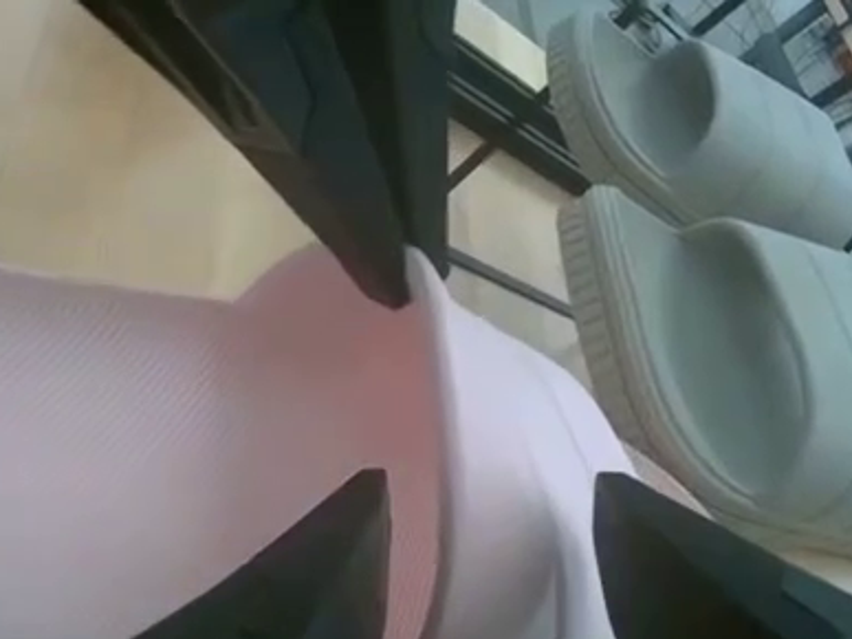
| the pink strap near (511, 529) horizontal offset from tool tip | Right 0.5 cm. |
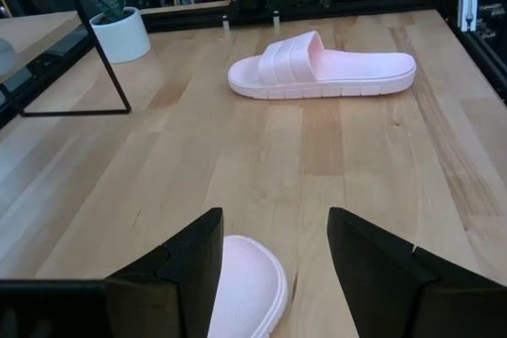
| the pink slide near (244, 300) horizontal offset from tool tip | Left 0.9 cm. |
